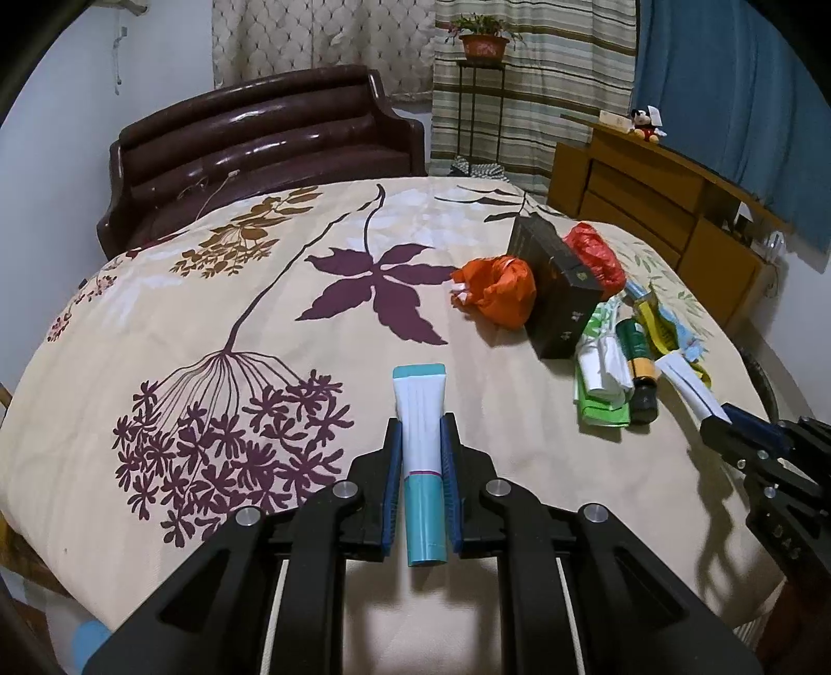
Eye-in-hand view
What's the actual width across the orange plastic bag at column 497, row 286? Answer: 0.05 meters
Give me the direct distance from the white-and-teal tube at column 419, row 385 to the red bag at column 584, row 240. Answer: 0.18 meters
